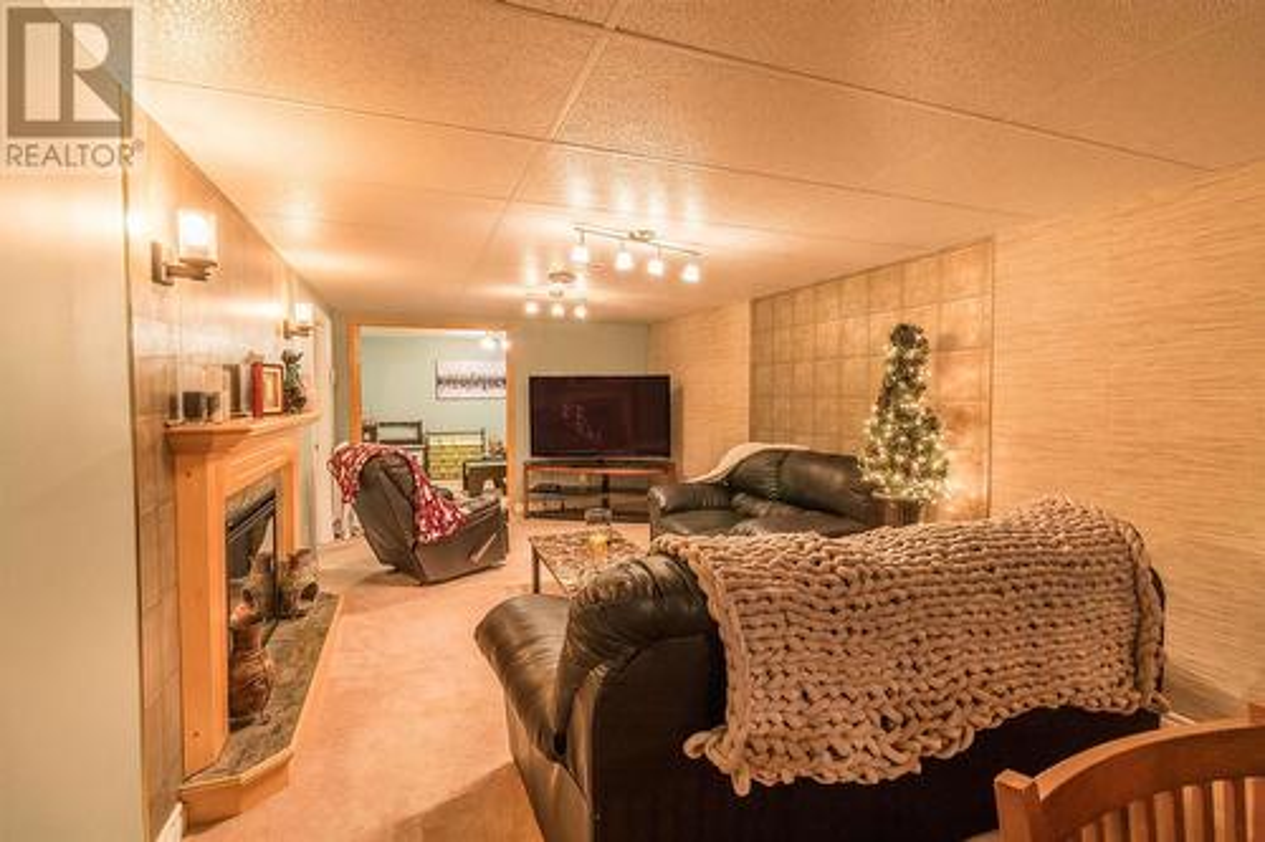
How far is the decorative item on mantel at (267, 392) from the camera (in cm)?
289.0
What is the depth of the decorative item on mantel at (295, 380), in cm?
338.8
